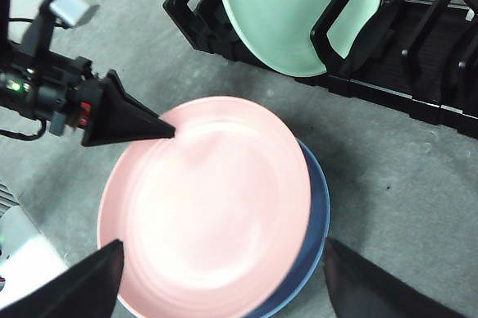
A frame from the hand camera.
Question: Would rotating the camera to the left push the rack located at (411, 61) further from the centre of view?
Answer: Yes

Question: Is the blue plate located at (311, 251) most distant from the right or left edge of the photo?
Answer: Left

